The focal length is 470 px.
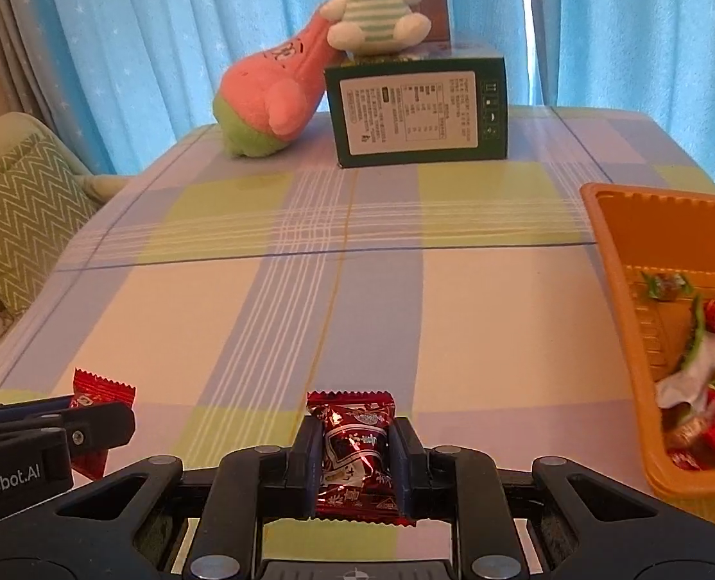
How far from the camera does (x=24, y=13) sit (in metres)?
1.008

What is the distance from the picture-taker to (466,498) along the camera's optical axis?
0.244ft

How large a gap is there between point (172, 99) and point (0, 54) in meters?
0.784

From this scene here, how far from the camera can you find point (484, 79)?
49.2 cm

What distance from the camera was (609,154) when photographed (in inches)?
21.40

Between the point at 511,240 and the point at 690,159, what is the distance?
0.354m

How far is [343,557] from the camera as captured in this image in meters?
0.224

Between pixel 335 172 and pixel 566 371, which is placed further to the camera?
pixel 335 172

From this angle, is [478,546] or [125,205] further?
[125,205]

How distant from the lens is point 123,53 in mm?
1073

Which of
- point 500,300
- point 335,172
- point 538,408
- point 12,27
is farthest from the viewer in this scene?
point 12,27

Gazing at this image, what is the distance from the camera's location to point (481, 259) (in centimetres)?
40.2

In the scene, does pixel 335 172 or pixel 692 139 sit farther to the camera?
pixel 692 139

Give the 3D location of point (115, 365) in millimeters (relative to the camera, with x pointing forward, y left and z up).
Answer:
(359, 199, -60)

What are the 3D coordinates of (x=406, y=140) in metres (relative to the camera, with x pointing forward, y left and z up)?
(0.547, -0.057, 0.176)

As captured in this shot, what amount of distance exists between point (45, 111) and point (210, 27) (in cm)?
76.6

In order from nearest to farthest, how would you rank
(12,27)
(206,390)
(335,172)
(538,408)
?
(538,408) → (206,390) → (335,172) → (12,27)

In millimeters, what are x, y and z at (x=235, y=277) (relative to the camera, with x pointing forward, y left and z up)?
(428, 110, 12)

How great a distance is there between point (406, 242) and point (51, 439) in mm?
361

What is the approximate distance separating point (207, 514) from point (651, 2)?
877 mm

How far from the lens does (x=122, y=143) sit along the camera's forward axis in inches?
50.02

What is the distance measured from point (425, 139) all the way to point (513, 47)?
318mm

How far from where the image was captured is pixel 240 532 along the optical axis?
64 mm
